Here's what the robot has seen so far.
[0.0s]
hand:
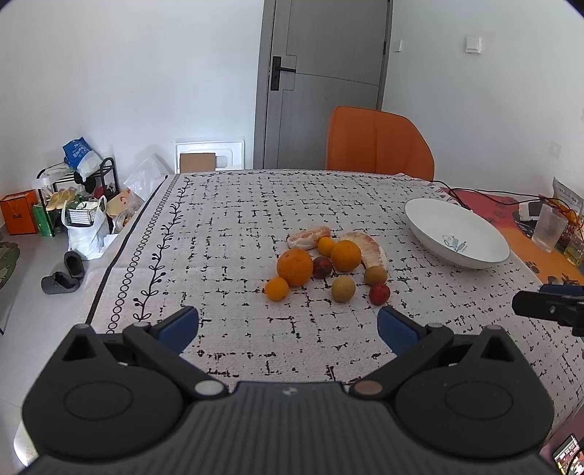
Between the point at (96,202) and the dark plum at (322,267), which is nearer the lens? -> the dark plum at (322,267)
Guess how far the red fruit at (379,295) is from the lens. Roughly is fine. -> 281 millimetres
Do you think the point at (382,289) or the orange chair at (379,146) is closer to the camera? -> the point at (382,289)
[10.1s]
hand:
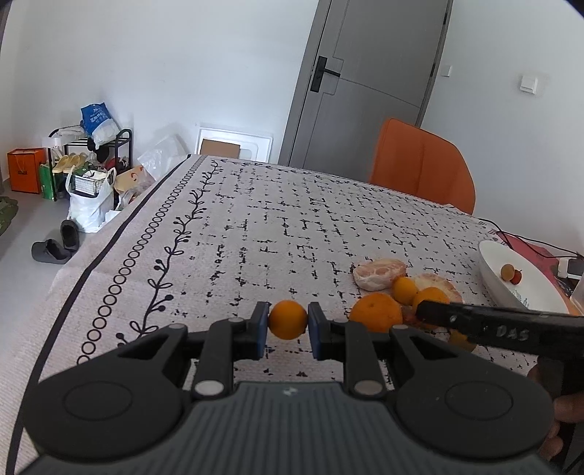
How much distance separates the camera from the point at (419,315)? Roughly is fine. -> 184 millimetres
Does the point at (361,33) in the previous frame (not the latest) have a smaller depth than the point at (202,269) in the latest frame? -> no
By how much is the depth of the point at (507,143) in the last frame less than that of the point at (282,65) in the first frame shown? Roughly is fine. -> 578 millimetres
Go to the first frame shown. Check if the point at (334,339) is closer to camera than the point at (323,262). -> yes
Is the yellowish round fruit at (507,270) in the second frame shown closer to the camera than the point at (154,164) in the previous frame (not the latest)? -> yes
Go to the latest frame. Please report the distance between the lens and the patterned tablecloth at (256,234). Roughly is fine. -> 282 millimetres
